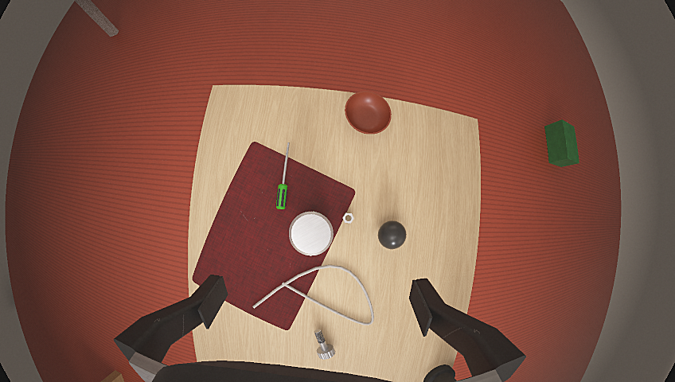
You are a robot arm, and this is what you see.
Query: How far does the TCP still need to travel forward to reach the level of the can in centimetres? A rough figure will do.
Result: 22 cm.
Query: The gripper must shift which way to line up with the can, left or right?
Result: Left.
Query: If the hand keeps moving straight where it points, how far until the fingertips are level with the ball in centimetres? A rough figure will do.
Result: 30 cm.
